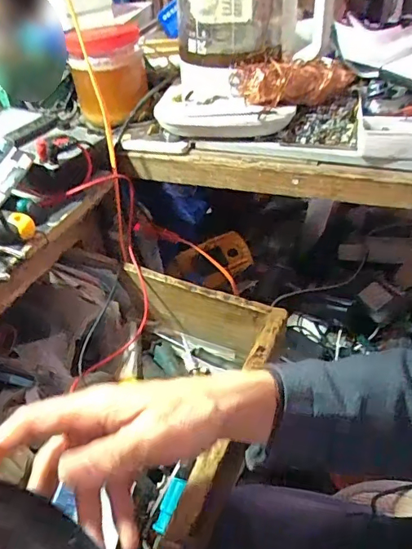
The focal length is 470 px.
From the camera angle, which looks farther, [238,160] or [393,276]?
[393,276]

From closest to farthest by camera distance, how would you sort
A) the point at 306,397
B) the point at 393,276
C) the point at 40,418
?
the point at 40,418, the point at 306,397, the point at 393,276

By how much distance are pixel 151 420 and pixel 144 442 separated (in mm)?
14

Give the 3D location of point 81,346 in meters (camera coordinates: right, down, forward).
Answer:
(-0.138, 0.080, 0.512)

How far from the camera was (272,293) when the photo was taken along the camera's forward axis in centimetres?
85.9

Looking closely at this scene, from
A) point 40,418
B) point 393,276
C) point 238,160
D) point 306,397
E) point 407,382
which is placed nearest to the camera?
point 40,418

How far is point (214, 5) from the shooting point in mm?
737

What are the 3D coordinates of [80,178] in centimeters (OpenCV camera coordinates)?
(-14.5, -10.9, 54.4)

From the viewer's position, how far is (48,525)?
0.838 feet

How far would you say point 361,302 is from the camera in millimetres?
771

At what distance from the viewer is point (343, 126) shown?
1.821 ft

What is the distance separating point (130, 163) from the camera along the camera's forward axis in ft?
1.960

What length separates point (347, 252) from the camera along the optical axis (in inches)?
35.07

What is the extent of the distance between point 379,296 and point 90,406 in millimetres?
603

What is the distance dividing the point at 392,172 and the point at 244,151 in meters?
0.162

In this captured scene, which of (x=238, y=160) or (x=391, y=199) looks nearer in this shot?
(x=391, y=199)

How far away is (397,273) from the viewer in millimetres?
812

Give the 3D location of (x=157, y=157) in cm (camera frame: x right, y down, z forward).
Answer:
(-5.9, -14.2, 58.4)

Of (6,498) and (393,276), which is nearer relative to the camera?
(6,498)

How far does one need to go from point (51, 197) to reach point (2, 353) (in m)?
0.185

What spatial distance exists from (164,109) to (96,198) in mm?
132

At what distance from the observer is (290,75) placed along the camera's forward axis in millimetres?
547

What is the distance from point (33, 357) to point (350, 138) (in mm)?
426
